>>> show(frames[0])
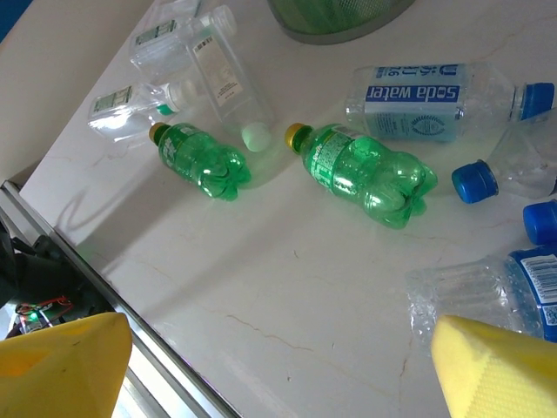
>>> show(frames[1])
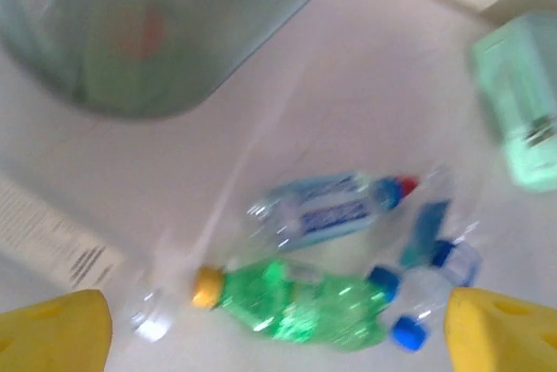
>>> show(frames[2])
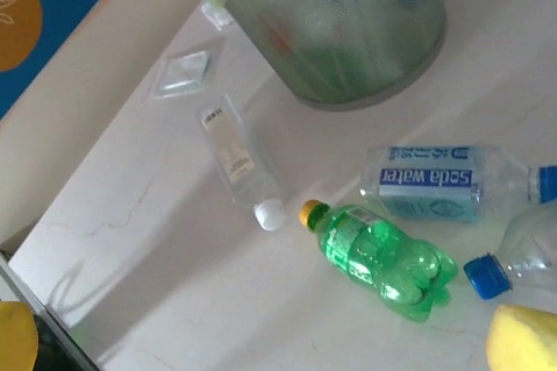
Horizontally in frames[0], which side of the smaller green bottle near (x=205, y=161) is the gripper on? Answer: Right
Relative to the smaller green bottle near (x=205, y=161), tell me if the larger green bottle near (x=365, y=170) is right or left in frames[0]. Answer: Right
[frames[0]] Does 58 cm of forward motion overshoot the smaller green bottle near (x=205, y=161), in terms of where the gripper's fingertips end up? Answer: Yes
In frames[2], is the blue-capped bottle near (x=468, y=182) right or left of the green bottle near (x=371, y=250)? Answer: Right
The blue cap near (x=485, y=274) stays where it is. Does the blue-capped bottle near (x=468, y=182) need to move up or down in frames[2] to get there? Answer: Down
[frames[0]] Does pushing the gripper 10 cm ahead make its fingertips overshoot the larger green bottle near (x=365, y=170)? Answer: No
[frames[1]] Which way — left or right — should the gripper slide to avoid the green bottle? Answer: Left
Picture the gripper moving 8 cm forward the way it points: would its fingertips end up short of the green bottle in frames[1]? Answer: Yes
